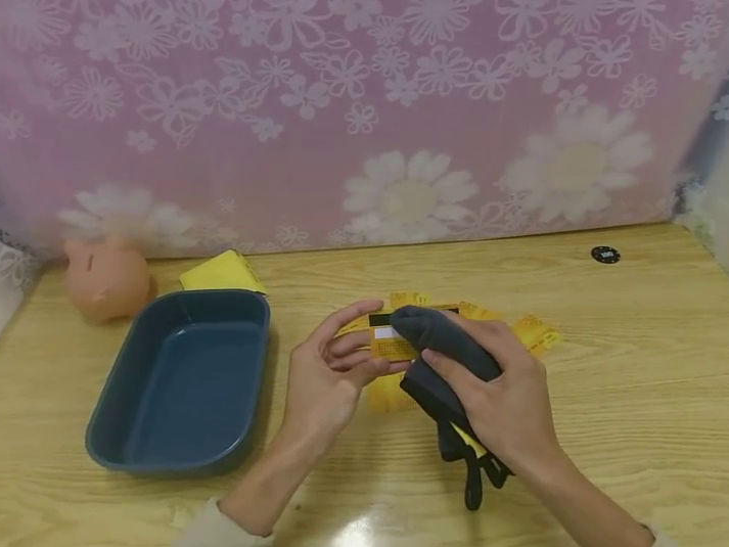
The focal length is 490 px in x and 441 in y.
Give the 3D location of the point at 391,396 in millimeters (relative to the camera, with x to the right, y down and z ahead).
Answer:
(31, 155, 562)

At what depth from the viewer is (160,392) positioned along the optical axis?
0.579m

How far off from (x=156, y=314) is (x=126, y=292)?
0.067 meters

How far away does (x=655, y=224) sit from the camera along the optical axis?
770 millimetres

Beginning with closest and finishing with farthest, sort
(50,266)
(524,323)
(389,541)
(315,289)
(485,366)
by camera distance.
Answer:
(485,366)
(389,541)
(524,323)
(315,289)
(50,266)

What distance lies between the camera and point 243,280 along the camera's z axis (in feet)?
2.323

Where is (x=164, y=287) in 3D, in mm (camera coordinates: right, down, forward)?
(-296, 22, 720)

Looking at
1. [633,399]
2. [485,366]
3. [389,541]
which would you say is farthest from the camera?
[633,399]

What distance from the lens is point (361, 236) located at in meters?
0.736

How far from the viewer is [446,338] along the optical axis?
1.321 ft

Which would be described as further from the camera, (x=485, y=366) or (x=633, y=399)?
(x=633, y=399)

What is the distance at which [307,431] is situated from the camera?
385 millimetres

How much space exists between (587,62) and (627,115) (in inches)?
3.82

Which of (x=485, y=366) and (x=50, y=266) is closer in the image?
(x=485, y=366)

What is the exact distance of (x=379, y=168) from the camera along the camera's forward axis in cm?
64.1

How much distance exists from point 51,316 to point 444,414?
595mm

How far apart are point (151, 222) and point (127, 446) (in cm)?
32.8

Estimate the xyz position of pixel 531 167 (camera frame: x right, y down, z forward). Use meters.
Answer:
(0.224, -0.159, 0.664)

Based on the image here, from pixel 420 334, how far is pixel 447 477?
0.616 ft

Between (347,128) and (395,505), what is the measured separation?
0.460 meters

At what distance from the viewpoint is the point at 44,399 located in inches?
22.78

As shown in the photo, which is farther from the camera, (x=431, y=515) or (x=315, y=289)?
(x=315, y=289)

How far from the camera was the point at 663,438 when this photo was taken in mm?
511
